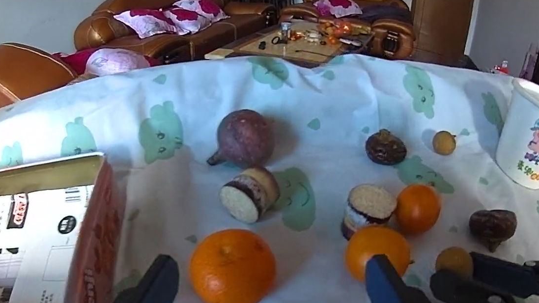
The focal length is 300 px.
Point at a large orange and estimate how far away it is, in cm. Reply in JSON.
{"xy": [232, 268], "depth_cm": 14.6}
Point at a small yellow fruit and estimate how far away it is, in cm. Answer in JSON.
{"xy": [452, 261], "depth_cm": 15.2}
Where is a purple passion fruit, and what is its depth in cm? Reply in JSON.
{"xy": [244, 142], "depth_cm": 23.2}
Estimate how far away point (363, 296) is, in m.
0.166
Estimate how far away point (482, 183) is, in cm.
24.6
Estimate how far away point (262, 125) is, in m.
0.240
